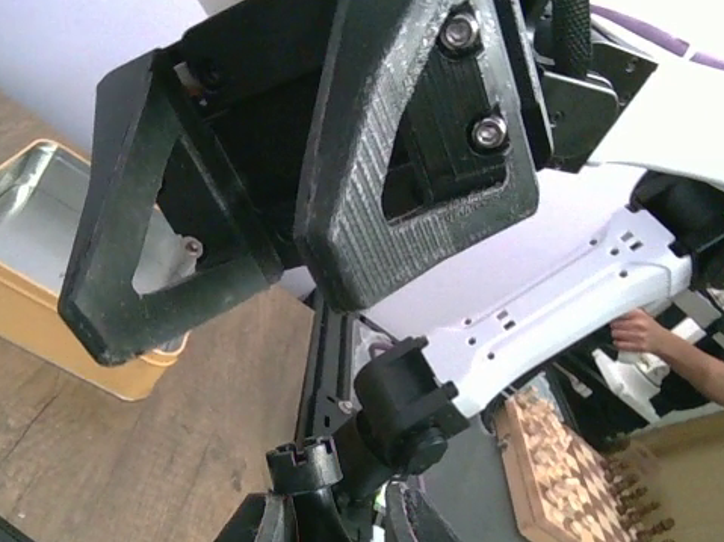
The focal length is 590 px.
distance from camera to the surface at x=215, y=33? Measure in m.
0.14 m
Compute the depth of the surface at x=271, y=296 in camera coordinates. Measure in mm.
693 mm
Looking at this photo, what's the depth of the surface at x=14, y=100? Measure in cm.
63 cm
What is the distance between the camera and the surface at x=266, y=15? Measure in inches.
5 in
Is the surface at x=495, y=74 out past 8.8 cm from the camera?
Yes
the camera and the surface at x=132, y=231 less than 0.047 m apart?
No
